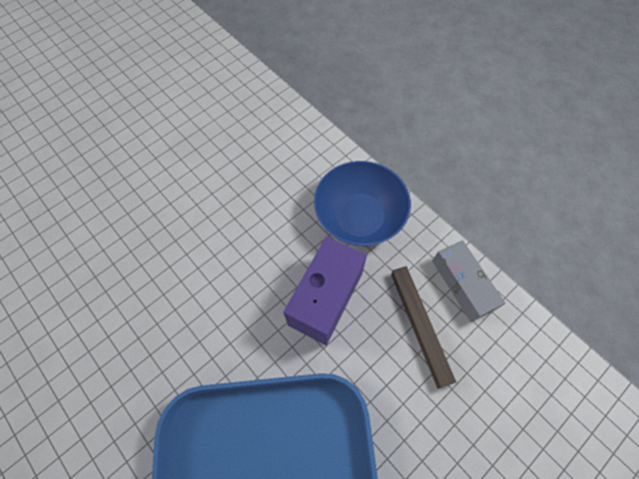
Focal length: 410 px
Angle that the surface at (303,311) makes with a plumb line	90°
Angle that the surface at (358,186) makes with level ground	43°
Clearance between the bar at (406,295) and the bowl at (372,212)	4 centimeters
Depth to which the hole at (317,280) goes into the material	1 centimeter
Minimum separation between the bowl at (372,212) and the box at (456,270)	5 centimeters
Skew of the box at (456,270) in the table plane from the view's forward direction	24°
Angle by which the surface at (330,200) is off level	46°
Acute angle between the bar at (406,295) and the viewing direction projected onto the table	16°
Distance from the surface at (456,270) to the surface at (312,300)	18 centimeters
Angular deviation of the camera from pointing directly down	24°
